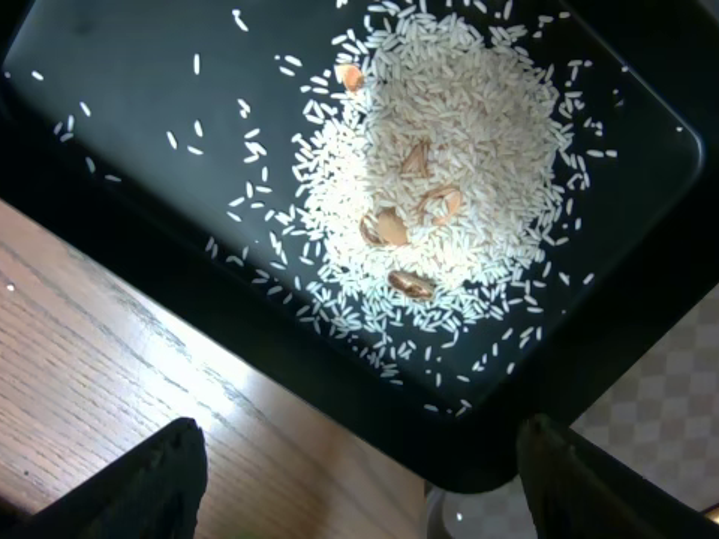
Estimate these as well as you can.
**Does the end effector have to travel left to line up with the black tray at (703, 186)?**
No.

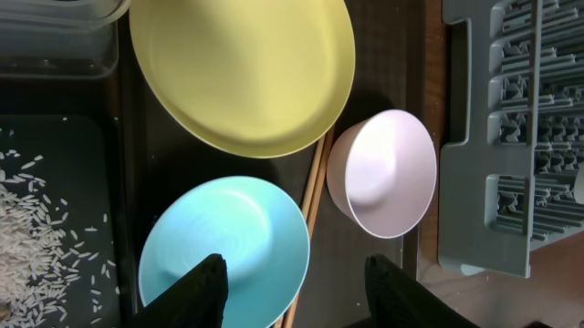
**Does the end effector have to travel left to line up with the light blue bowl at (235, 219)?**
Yes.

